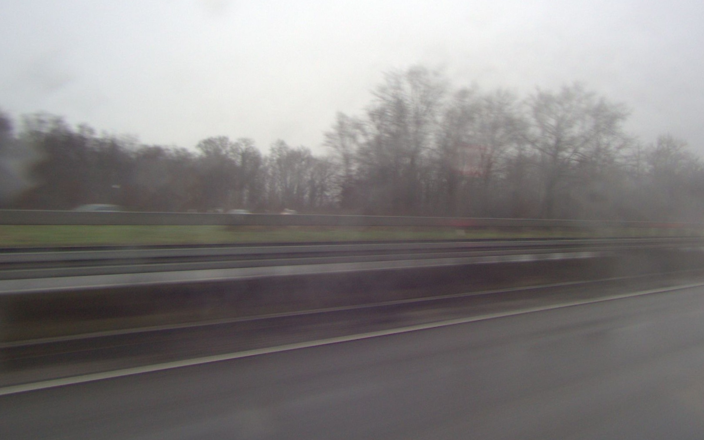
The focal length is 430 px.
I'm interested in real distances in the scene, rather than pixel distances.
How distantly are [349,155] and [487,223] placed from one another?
47.3 meters

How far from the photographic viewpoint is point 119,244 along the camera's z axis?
6253 millimetres

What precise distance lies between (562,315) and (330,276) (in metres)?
3.90

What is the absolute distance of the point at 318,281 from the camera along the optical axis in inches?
311

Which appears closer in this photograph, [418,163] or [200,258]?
[200,258]

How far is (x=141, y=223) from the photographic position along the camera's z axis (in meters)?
6.00

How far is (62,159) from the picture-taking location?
544 centimetres

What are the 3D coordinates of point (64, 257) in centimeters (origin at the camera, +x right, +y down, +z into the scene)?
(-367, 46, 535)

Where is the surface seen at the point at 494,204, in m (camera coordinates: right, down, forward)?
(3.20, -0.34, 9.71)

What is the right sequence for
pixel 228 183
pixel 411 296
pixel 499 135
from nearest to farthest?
1. pixel 228 183
2. pixel 411 296
3. pixel 499 135

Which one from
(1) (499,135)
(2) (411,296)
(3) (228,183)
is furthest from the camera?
(1) (499,135)

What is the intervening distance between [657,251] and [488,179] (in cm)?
929

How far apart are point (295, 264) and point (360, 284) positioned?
1323mm

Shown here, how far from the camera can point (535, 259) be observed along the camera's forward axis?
39.2 feet

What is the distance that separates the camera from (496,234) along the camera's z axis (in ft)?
31.8

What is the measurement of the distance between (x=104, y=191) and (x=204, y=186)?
1357mm

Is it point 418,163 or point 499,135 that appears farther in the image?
point 418,163

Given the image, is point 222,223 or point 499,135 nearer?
point 222,223

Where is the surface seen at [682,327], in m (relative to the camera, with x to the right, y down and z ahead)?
(4.55, 1.42, 6.07)

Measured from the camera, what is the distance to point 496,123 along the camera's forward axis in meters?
9.47

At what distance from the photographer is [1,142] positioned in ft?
17.0

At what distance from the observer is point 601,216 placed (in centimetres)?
1283

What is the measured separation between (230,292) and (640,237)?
42.2 ft
